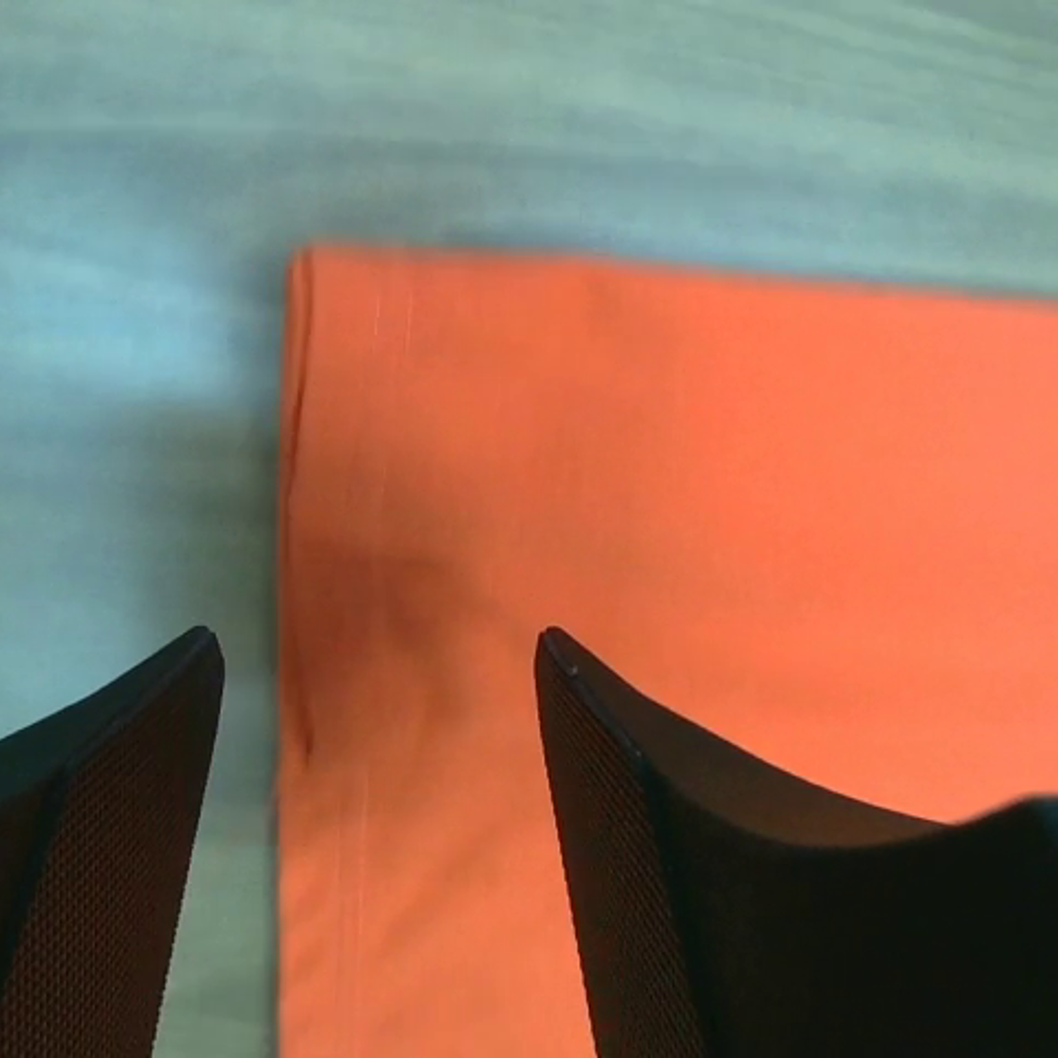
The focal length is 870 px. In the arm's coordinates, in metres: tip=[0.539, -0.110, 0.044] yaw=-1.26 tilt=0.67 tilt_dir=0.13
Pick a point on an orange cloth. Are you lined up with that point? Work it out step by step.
Orange cloth: at (812, 505)
Spot straight below the gripper: (362, 592)
Offset right in the picture: about 0.097 m
Offset up in the picture: about 0.015 m
Picture right, in the arm's axes = (cos(yaw), sin(yaw)) = (cos(-1.26), sin(-1.26)) = (0.306, -0.952)
Picture up, in the arm's axes = (-sin(yaw), cos(yaw)) = (0.952, 0.306)
Move = offset right * picture right + offset up * picture up = 0.097 * (0.306, -0.952) + 0.015 * (0.952, 0.306) = (0.044, -0.088) m
Goal = tip + move = (0.539, -0.110) + (0.044, -0.088) = (0.583, -0.198) m
Length of the move = sqrt(0.044^2 + (-0.088)^2) = 0.098 m
Lined up (within 0.02 m)? 0.098 >= 0.02, so no
